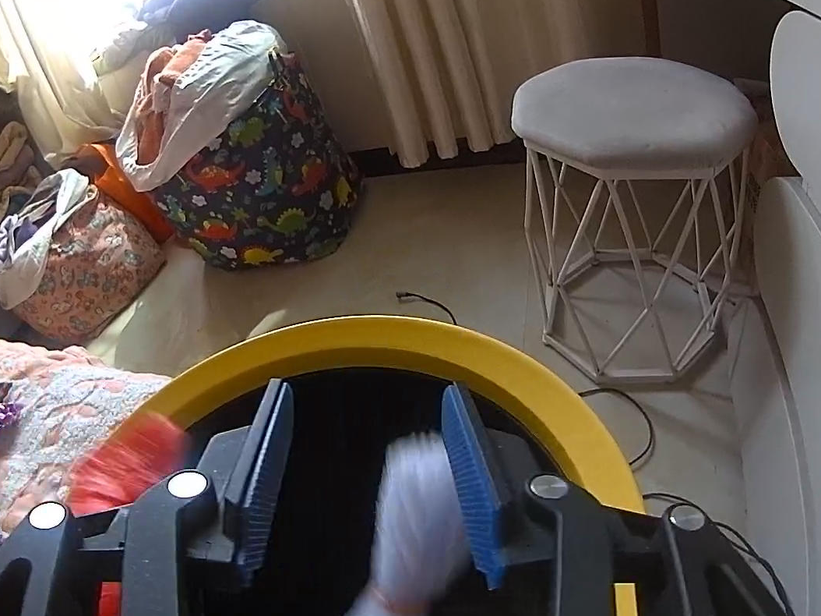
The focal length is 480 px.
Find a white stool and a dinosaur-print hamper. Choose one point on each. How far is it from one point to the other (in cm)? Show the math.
White stool: pixel (624, 122), depth: about 48.5 cm
Dinosaur-print hamper: pixel (273, 188), depth: about 109.3 cm
Gap across the image: about 52.3 cm
Depth gap = 109.3 - 48.5 = 60.8 cm
Distance = sqrt(gap across the image^2 + depth gap^2) = sqrt(52.3^2 + 60.8^2) = 80.2 cm
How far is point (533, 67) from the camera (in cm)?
102.3
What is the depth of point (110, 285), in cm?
133.0
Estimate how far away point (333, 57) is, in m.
1.193
